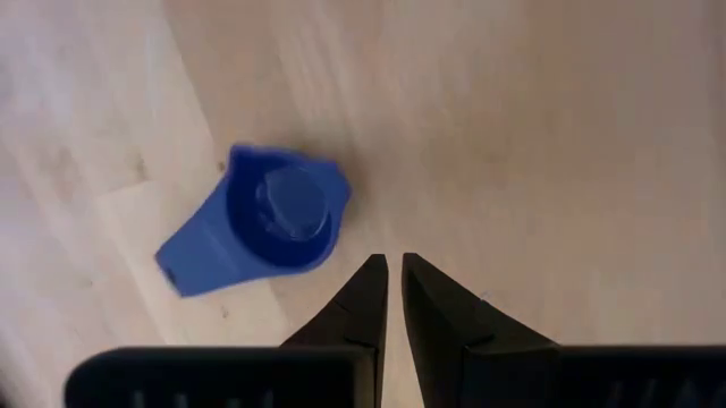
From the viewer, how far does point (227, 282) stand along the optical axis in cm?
17.3

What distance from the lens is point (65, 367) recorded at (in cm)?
27.2

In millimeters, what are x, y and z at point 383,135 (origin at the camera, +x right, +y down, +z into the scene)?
(7, -29, 148)

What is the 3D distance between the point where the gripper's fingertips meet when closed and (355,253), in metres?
0.06

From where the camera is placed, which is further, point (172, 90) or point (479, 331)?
point (172, 90)

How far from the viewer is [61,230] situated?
22.5cm

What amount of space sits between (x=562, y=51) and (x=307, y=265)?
12.2cm

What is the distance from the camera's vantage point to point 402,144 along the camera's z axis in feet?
0.48

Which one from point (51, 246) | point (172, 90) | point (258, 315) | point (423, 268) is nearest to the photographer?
point (423, 268)

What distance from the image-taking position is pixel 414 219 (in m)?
0.15

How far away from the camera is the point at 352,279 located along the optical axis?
0.08 metres

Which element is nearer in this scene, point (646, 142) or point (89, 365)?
point (89, 365)

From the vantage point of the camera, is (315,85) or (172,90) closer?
(315,85)

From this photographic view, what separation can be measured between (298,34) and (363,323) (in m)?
0.12

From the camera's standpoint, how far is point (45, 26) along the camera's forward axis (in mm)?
180

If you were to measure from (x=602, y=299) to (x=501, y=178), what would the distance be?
2.47 inches

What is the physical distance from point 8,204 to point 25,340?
0.12 meters

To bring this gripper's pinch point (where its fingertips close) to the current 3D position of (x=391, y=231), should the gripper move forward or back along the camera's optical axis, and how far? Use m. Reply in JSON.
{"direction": "forward", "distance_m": 0.050}

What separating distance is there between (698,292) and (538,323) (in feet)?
0.18

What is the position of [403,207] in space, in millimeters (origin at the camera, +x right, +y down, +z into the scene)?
(16, 0, 155)

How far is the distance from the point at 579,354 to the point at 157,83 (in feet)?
0.64

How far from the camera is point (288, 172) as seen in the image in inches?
6.06

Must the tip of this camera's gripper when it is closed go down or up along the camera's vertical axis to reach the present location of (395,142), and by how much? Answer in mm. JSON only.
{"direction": "up", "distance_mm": 45}

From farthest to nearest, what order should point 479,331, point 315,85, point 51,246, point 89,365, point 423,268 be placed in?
point 51,246, point 315,85, point 423,268, point 479,331, point 89,365

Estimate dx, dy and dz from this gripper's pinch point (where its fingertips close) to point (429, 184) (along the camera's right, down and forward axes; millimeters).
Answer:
(15, -29, 39)

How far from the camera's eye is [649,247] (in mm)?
132

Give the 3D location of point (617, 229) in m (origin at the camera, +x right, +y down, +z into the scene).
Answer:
(0.092, 0.008, 0.133)
